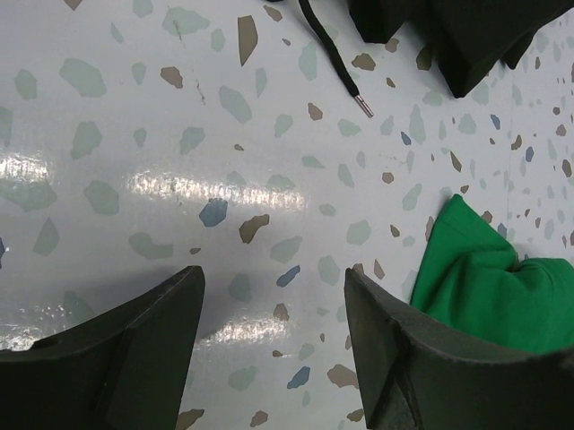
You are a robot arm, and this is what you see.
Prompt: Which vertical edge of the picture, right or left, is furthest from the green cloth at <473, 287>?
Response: left

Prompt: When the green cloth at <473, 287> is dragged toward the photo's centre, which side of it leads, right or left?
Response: left

